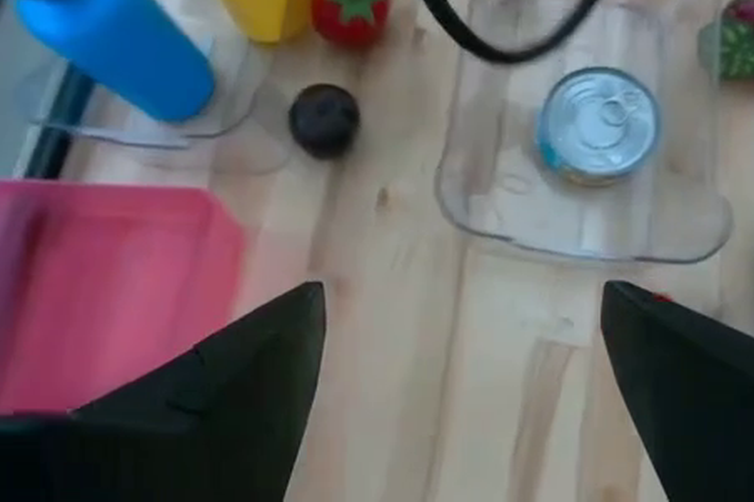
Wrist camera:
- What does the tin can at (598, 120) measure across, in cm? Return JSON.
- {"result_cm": 8.8}
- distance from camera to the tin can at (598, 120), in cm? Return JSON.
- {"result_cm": 39.8}
